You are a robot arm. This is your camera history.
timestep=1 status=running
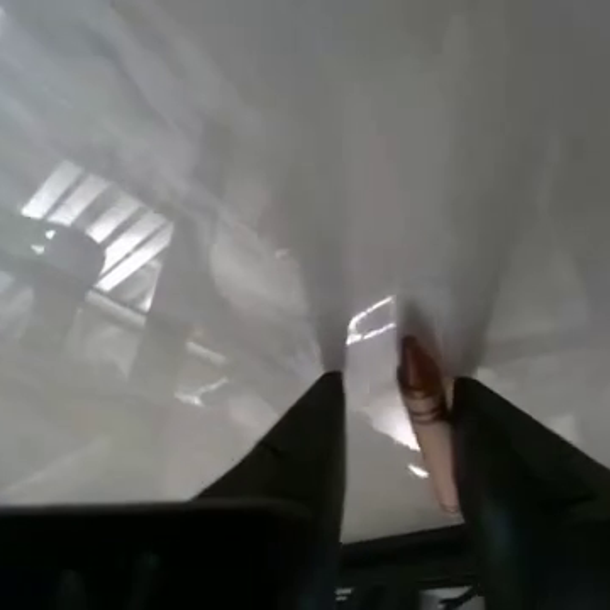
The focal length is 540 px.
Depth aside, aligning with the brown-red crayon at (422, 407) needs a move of 0.4 cm right and 0.1 cm down.
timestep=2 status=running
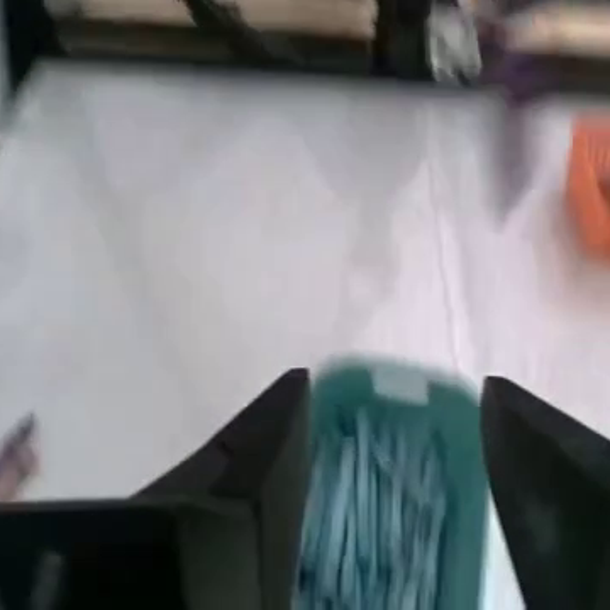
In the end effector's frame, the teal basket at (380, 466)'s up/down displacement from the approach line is 15.2 cm down.
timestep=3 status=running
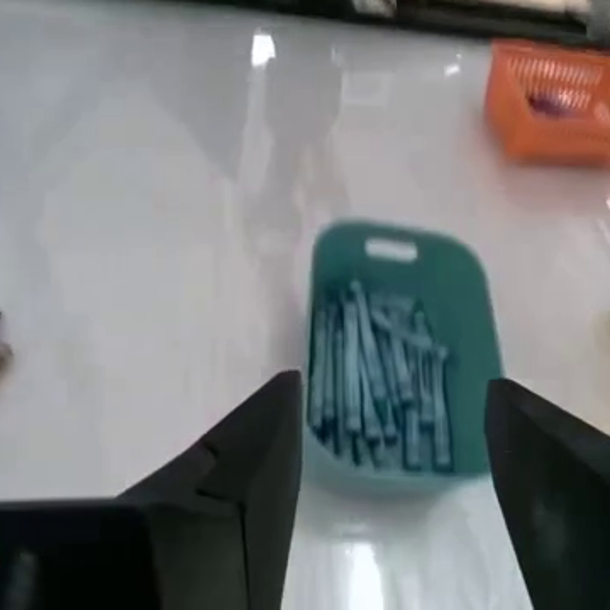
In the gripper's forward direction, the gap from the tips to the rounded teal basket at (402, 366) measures 20.7 cm.
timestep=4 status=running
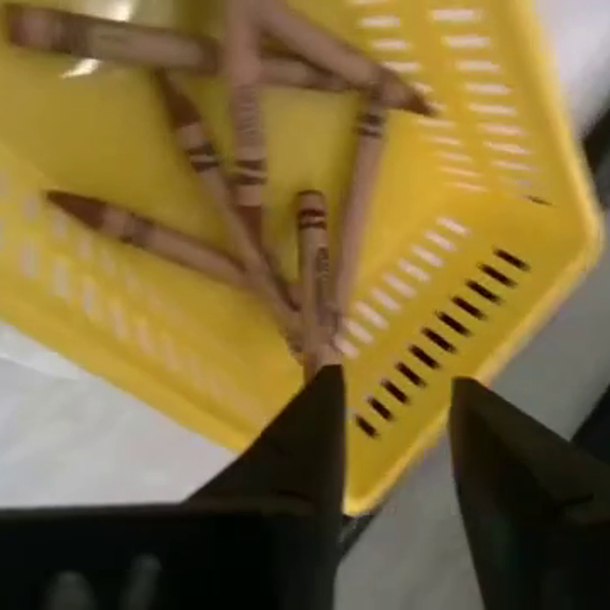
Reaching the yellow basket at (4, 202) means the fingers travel 8.5 cm left, 3.6 cm up and 2.0 cm forward.
